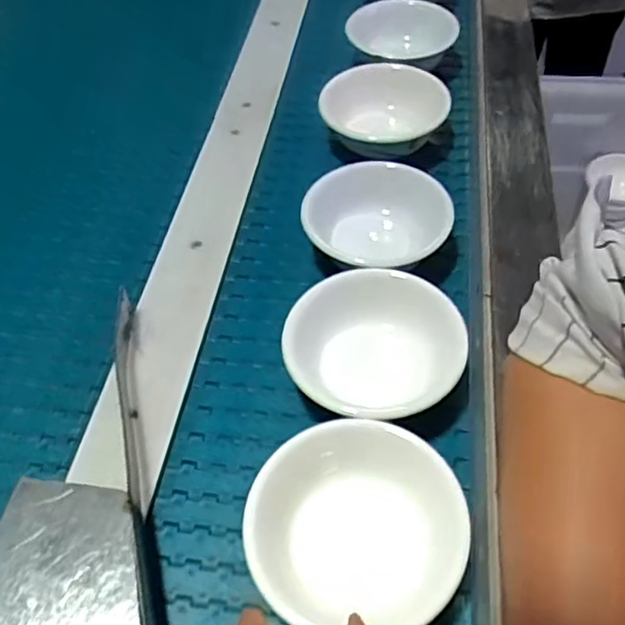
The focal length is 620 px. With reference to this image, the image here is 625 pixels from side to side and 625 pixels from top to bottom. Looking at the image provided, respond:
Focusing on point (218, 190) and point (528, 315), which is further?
point (218, 190)

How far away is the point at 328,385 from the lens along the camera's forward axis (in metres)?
0.377

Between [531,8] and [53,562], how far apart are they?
1170mm

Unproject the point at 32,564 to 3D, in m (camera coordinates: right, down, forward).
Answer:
(-0.144, 0.130, 0.327)

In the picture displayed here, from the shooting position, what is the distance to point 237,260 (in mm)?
504

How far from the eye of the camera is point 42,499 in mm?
345

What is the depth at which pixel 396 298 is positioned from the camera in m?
0.414

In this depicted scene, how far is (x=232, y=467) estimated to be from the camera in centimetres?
39.3

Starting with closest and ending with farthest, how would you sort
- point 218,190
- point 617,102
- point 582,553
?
1. point 582,553
2. point 218,190
3. point 617,102

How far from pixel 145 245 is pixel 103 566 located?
0.894ft

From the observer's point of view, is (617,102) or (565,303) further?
(617,102)

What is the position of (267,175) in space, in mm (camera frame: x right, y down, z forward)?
(-40, -122, 556)

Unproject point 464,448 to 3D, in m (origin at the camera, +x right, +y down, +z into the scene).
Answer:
(0.097, 0.087, 0.391)

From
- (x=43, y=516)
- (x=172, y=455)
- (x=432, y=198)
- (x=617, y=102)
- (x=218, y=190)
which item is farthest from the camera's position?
(x=617, y=102)

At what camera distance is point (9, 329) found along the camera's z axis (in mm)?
470

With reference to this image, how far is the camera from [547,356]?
30.2cm

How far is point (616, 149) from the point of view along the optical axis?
3.166 ft

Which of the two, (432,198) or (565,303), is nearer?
(565,303)

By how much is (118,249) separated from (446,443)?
306 millimetres

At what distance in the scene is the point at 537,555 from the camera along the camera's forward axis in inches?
10.74

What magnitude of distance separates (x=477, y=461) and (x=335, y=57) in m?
0.446

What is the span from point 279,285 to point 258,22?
35.8cm

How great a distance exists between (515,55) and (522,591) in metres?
0.520
